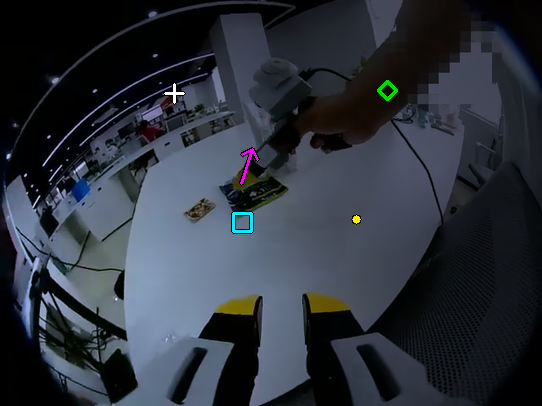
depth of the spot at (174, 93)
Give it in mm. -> 3778
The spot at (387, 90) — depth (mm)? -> 143
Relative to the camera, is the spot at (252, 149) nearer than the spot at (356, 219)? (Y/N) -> N.
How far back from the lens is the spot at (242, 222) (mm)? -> 312
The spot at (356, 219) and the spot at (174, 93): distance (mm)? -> 6006
